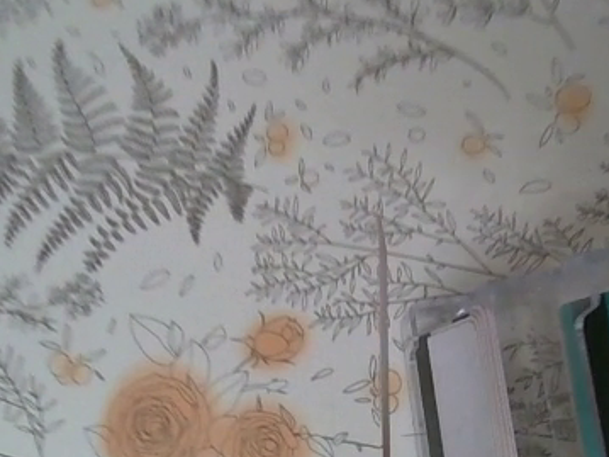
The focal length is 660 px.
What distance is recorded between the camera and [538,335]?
23.3 centimetres

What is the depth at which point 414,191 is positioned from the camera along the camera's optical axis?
0.257 metres

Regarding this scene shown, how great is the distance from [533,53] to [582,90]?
0.025 meters

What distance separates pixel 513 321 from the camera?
236mm

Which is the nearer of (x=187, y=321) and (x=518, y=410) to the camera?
(x=518, y=410)

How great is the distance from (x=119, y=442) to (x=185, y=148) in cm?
11.9

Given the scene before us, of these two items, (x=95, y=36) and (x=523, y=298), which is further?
(x=95, y=36)

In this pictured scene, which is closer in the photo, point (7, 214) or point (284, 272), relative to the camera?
point (284, 272)

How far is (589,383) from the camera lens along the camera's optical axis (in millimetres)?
176

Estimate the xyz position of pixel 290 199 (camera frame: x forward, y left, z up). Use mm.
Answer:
(267, 5, 11)

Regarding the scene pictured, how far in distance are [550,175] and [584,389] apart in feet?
0.319

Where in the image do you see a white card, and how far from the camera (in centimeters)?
[472, 417], 19.3 centimeters

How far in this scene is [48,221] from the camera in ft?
0.940

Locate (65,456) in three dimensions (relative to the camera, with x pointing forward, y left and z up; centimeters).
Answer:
(26.0, 9.2, -8.8)

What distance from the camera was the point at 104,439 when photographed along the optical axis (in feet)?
0.847

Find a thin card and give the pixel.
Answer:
(384, 357)

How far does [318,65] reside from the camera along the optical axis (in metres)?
0.279

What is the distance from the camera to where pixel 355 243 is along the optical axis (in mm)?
257

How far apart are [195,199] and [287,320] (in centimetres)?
6.3
